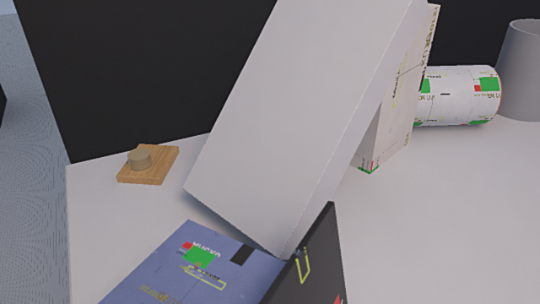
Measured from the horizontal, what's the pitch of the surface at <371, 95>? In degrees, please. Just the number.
90
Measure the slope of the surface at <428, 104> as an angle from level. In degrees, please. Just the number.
79
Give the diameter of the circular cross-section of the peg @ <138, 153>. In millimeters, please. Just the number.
24
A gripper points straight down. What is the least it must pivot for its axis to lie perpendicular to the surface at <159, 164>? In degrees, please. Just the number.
0
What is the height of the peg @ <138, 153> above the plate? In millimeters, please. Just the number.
14
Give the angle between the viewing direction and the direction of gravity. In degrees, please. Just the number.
56
